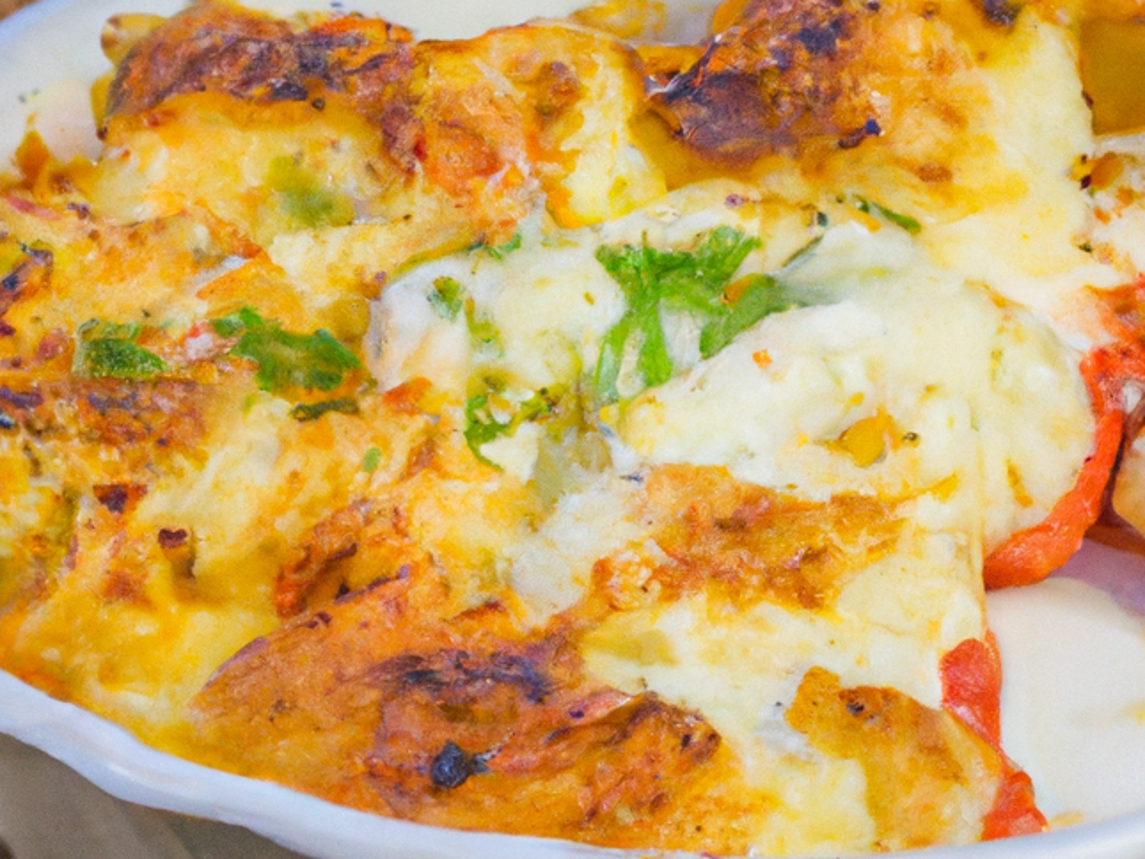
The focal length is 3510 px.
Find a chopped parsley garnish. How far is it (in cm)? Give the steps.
Pixel: (682, 299)
Edge pixels: (599, 350), (760, 245)
Span in pixels = sqrt((760 - 599)^2 + (350 - 245)^2) = 192 px
Physical span: about 1.8 cm
Distance from the camera = focal length * physical span / span in pixels = 3510 * 1.8 / 192 = 32.9 cm
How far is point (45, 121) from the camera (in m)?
0.362
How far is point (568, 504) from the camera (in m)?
0.314
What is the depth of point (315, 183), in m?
0.345
